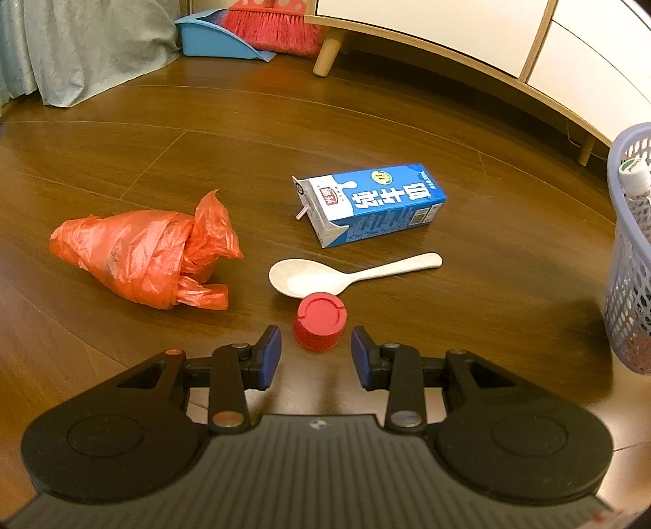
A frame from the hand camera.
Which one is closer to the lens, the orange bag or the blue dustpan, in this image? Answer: the orange bag
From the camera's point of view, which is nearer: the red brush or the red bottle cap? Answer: the red bottle cap
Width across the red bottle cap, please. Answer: 3.1 centimeters
